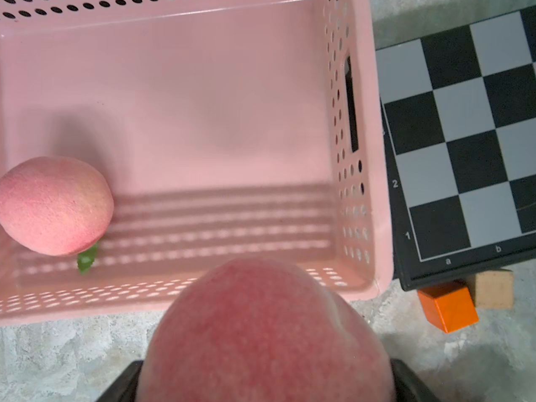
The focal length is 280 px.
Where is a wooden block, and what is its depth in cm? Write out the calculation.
Position in the image: (490, 289)
Edges: (470, 289), (513, 289)
Span in pixels = 513 - 470 = 43 px
Real span: about 3.5 cm
Distance from the camera = focal length * real span / span in pixels = 280 * 3.5 / 43 = 22.8 cm
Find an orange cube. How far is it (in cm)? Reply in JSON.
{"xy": [449, 307], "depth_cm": 23.3}
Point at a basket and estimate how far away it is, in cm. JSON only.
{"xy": [40, 313], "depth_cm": 19.0}
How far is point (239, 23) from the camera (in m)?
0.265
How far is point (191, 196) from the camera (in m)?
0.265
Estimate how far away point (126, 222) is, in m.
0.268
